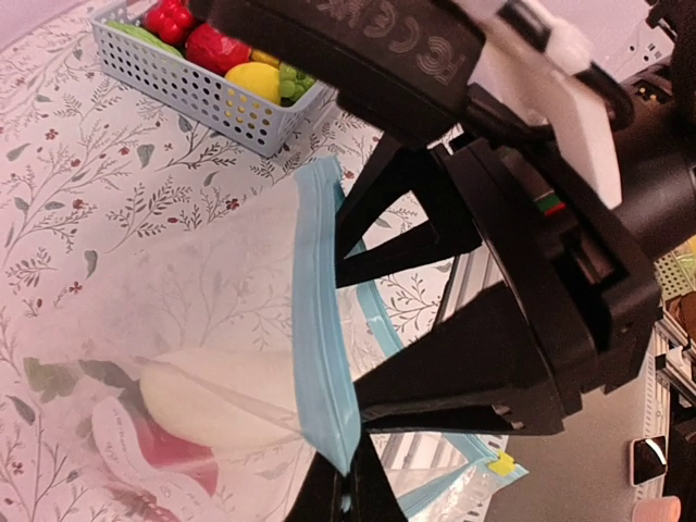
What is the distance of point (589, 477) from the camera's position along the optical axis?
1.182ft

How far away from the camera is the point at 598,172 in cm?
7.5

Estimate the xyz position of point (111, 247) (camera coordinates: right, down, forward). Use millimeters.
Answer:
(-213, -8, 293)

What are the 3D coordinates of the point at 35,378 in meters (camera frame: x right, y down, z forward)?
(-0.255, 0.101, 0.220)

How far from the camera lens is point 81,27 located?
1.270ft

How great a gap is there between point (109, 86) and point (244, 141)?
0.20 meters

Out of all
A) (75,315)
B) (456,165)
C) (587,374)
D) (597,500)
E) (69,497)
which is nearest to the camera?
(587,374)

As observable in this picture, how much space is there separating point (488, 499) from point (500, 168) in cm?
37.0

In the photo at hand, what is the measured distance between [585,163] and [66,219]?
0.39 meters

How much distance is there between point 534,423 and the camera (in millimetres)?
87

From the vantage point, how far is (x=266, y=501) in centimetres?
25.1

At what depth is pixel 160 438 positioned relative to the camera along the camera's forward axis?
0.788 ft

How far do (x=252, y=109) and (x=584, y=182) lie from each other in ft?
1.06

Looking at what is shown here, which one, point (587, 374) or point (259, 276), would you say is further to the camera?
point (259, 276)

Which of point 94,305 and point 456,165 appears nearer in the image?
point 456,165

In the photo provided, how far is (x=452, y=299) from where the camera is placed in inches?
15.87

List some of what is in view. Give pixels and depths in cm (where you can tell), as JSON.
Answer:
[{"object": "zipper", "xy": [321, 326]}, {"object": "food", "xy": [252, 78], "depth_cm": 33.8}, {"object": "blue basket", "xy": [163, 82], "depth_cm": 34.6}]

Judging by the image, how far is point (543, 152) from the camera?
0.09 meters
